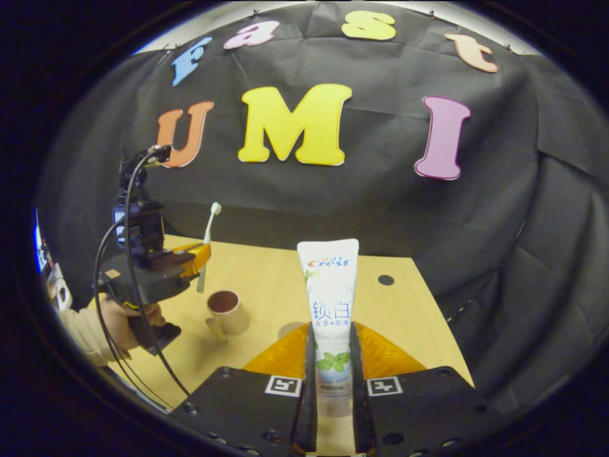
Prompt: camera to point (202, 135) distance pls
Options: 1270 mm | 608 mm
Response: 608 mm

Prompt: Depth of point (464, 138) from the viewer?
Options: 816 mm | 3307 mm | 406 mm | 1643 mm
Response: 406 mm

Prompt: What is the depth value of point (215, 360)?
Options: 673 mm | 1395 mm | 324 mm | 156 mm
Response: 324 mm

Prompt: Between point (483, 226) and point (202, 135), what's the distance?
Options: 1107 mm | 1866 mm | 657 mm
Response: 1107 mm

Prompt: checking depth order, point (464, 125) or point (483, 226) nearer the camera?
Options: point (483, 226) | point (464, 125)
Response: point (464, 125)

Prompt: Is point (380, 180) further back in the scene than point (428, 259)?
Options: Yes | No
Response: No

